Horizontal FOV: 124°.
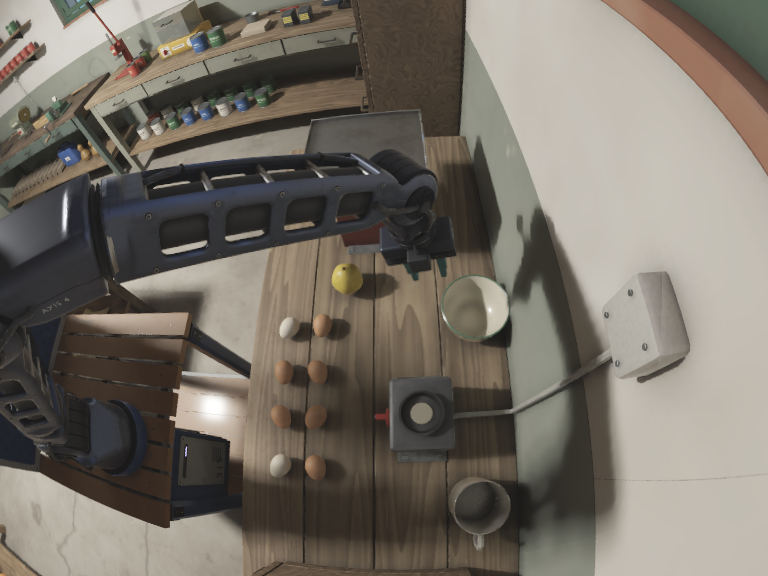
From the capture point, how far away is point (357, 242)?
906mm

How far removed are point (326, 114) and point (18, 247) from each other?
268.2 cm

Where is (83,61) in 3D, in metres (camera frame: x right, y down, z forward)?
(-2.662, -2.007, 1.851)

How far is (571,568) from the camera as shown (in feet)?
1.053

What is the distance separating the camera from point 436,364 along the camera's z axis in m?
0.757

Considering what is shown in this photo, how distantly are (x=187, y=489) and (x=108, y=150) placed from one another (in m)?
3.195

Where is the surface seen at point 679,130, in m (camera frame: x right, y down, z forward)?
(0.215, -0.115, 0.176)

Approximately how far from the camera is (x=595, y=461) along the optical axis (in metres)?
0.323

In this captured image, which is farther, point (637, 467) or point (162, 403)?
point (162, 403)

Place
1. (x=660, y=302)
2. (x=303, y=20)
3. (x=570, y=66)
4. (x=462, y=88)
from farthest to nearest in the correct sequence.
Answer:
1. (x=303, y=20)
2. (x=462, y=88)
3. (x=570, y=66)
4. (x=660, y=302)

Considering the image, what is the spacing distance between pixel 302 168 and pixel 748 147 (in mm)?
388

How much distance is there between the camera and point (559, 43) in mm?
329

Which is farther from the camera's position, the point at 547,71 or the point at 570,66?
the point at 547,71

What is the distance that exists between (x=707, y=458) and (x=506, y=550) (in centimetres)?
58.0

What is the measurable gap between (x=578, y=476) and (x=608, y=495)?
0.266 ft

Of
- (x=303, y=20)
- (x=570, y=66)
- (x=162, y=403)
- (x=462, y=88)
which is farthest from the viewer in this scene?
(x=303, y=20)

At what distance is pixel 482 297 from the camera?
0.796 m

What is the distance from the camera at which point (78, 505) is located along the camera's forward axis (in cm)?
128.3

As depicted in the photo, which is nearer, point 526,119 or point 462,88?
point 526,119

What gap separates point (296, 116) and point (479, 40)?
2191mm

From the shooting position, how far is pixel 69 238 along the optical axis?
18.1 centimetres

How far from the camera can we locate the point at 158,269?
0.831 ft

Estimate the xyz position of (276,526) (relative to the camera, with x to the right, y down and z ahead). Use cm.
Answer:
(-23.2, 51.4, 61.8)
